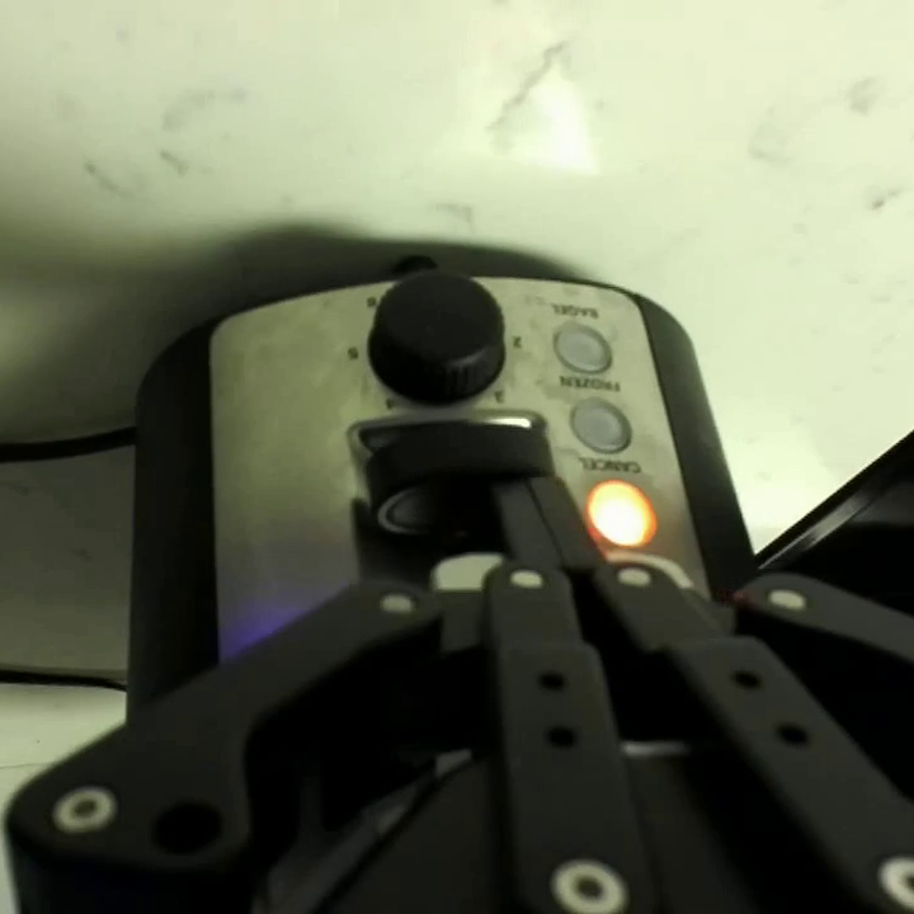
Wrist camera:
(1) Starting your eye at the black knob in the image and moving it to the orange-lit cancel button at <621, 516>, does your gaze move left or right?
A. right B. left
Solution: A.
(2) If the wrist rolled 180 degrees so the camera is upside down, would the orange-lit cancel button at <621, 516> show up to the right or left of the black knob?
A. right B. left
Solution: B.
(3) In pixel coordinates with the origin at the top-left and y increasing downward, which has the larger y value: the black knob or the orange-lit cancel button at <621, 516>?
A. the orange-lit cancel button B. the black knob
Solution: A.
